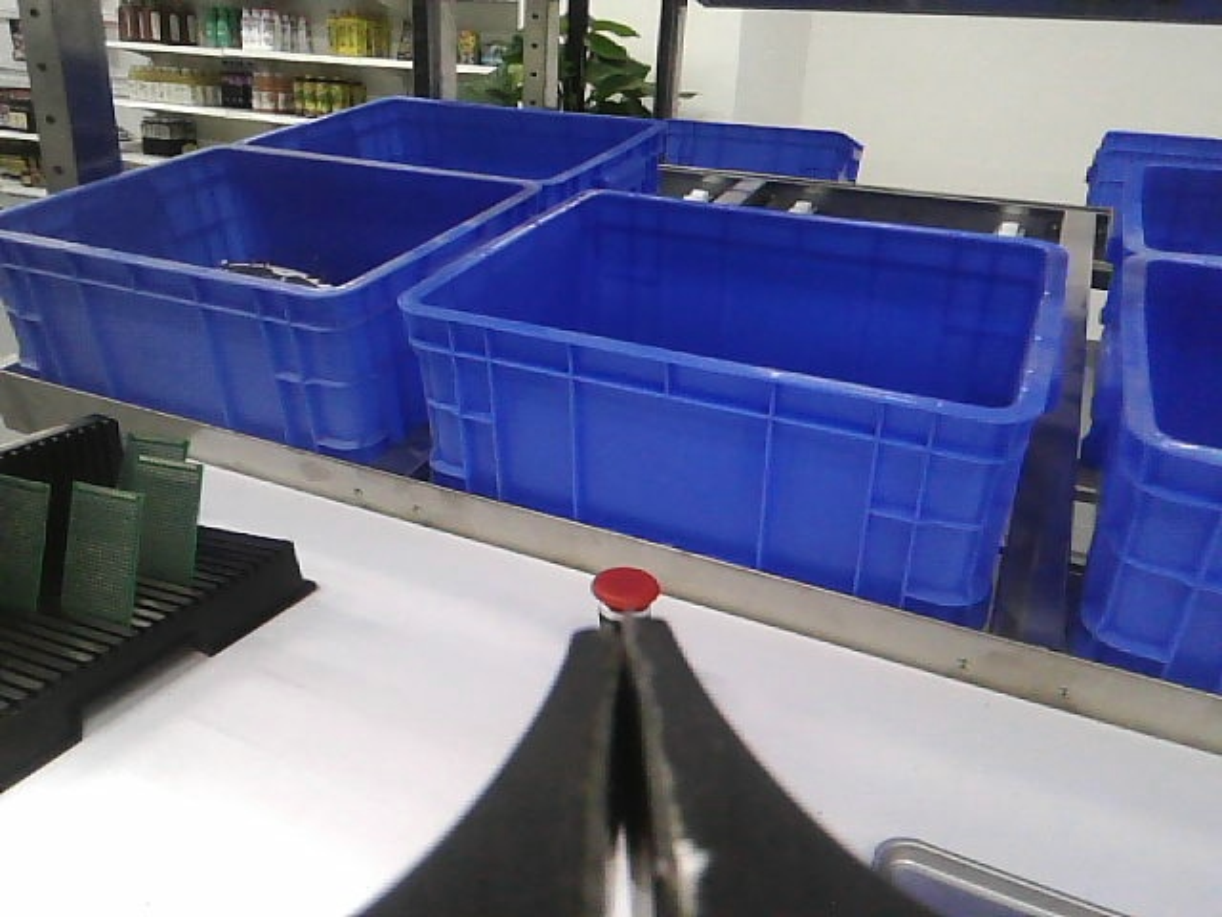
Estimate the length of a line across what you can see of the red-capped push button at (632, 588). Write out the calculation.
Physical span ≈ 3.5 cm
Opposite edges: (598, 598), (657, 582)
Apparent span = √((657 − 598)² + (598 − 582)²) = 61 px
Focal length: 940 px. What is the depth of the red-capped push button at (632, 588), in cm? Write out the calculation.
Depth = focal length × physical span ÷ apparent span = 940 × 3.5 ÷ 61 = 53.9 cm
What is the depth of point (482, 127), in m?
1.280
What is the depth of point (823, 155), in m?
2.144
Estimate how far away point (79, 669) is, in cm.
49.9
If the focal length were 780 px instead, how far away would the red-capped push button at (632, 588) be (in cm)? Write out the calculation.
Depth = focal length × physical span ÷ apparent span = 780 × 3.5 ÷ 61 = 44.8 cm
